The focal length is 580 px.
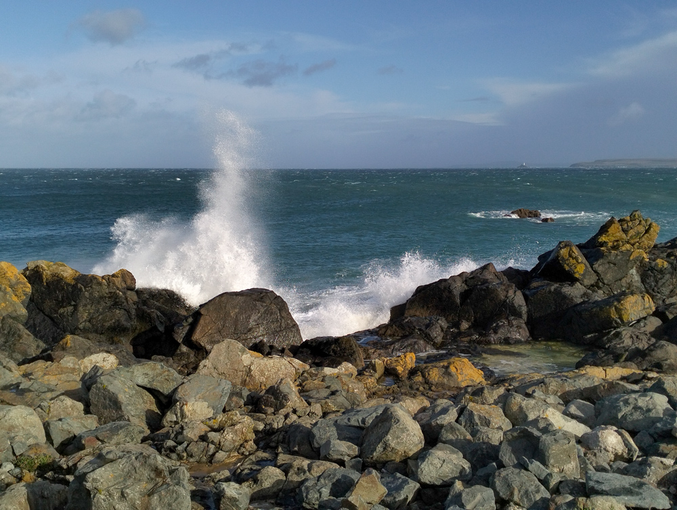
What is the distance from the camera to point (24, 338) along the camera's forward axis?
12.5 m

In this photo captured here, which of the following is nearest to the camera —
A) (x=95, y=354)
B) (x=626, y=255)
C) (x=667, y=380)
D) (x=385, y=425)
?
(x=385, y=425)

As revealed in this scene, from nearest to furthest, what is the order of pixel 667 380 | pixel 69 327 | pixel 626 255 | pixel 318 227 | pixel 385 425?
pixel 385 425 → pixel 667 380 → pixel 69 327 → pixel 626 255 → pixel 318 227

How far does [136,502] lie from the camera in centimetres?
567

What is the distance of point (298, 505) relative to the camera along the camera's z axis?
6.15m

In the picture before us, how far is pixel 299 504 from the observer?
241 inches

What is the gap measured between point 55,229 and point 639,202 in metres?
51.7

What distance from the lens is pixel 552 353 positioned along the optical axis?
47.5 feet

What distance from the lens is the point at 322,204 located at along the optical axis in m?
56.8

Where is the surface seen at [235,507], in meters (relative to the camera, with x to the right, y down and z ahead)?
(-1.07, 2.63, 6.07)

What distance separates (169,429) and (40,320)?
27.1 feet

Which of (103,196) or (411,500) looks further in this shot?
(103,196)

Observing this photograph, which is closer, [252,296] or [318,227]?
[252,296]

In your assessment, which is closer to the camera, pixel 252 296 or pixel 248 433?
pixel 248 433

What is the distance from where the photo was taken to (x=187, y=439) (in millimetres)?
7852

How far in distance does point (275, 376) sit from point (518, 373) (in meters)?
5.34

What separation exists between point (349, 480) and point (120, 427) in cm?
341

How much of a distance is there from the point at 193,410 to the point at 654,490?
19.6ft

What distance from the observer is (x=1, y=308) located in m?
13.3

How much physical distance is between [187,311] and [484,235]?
22.0 meters

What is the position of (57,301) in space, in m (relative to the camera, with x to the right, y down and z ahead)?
(-7.19, 1.18, 14.89)

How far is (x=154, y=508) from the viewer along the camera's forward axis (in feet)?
18.6

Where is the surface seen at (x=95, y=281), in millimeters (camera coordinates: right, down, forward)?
(-6300, 683, 15078)
